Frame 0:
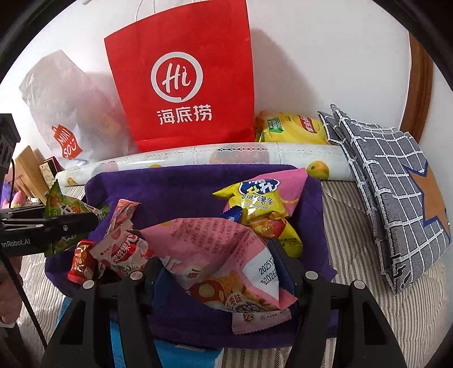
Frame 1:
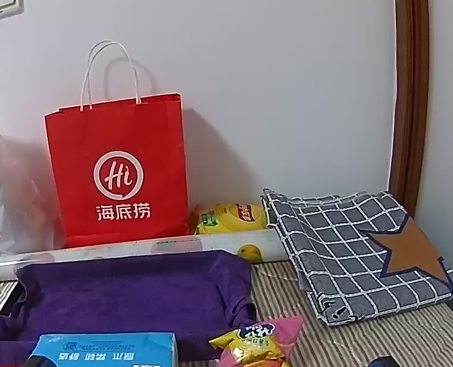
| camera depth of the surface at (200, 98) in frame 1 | 682 mm |
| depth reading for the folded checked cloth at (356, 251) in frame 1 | 562 mm |
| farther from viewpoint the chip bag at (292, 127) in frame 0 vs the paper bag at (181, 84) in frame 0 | the chip bag |
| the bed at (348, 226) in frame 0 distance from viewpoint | 186 mm |
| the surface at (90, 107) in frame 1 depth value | 570 mm |
